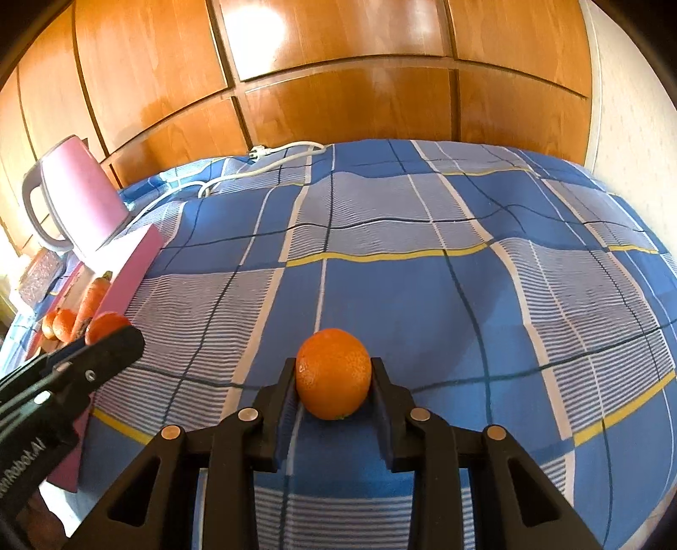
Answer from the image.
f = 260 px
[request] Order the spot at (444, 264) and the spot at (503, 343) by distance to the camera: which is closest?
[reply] spot at (503, 343)
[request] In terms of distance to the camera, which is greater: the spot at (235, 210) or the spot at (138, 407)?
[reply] spot at (235, 210)
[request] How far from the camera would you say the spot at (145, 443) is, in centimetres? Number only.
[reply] 10.6
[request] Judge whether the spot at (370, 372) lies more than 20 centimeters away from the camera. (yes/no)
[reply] no
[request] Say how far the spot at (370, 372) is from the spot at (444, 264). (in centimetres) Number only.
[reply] 10.9
